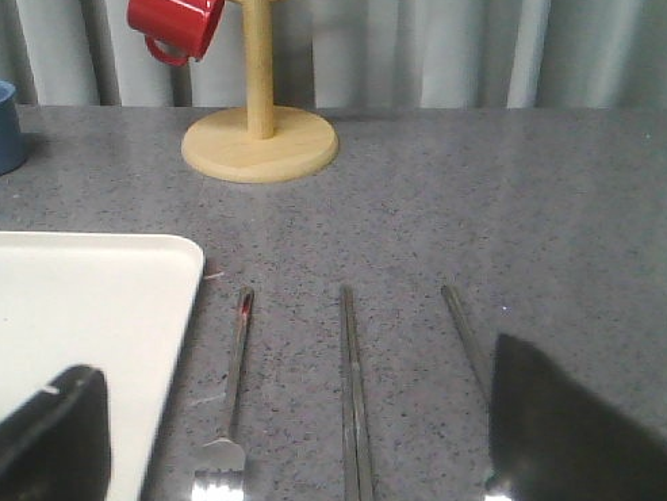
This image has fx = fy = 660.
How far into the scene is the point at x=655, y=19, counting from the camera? Approx. 683 millimeters
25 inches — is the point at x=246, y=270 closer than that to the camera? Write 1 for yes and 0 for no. 1
